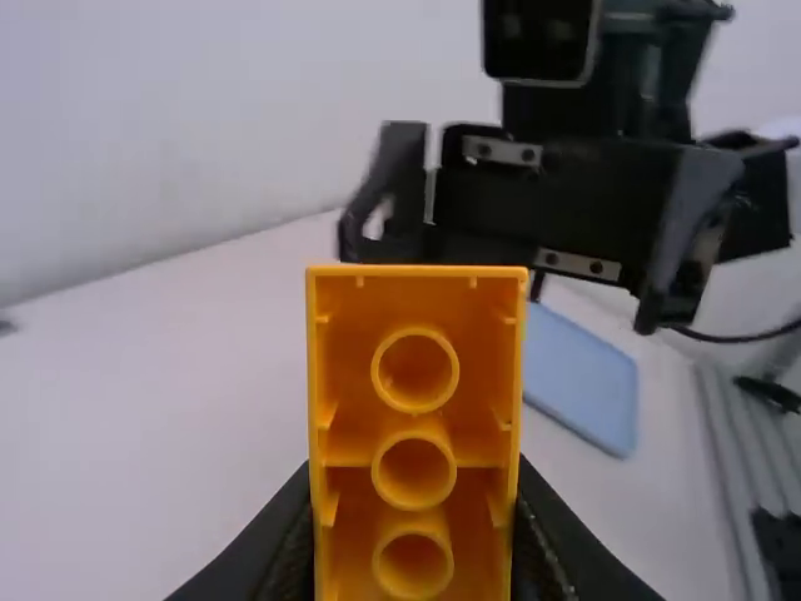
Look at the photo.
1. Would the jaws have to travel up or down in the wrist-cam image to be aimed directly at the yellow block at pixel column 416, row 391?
Up.
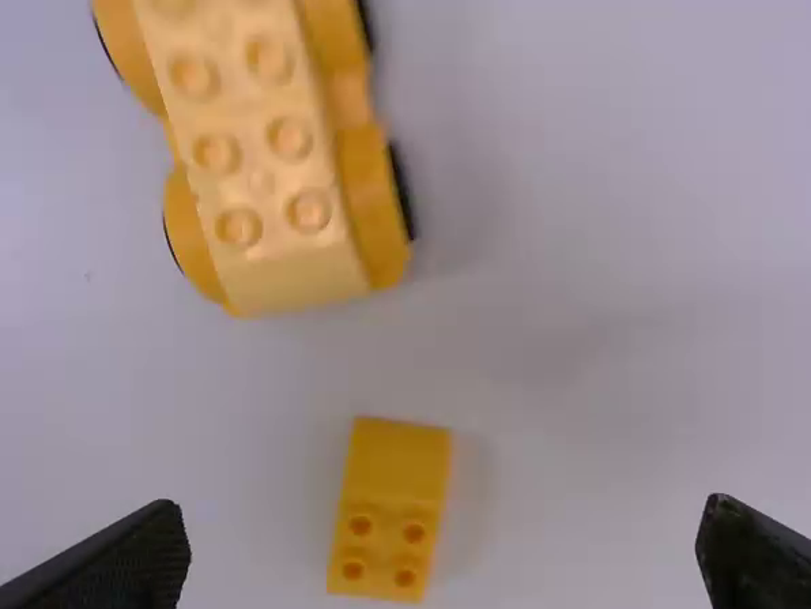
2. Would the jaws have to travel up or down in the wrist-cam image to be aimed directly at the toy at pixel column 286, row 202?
Up.
